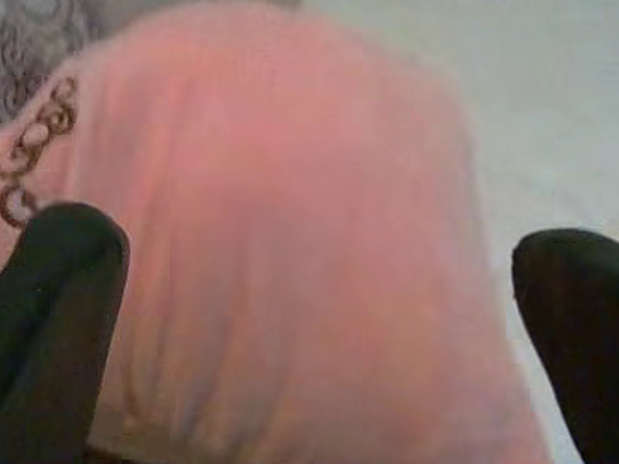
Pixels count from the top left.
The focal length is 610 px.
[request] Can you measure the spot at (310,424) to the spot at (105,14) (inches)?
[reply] Straight line: 12.1 inches.
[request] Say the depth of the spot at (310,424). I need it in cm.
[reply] It's about 17.6 centimeters away.
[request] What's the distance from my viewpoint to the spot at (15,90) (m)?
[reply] About 0.277 meters from the camera.
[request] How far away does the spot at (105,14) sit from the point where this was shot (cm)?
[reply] It's roughly 37.8 centimeters from the lens.
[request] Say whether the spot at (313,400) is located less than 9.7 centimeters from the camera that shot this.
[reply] no
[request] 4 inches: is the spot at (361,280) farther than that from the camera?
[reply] yes
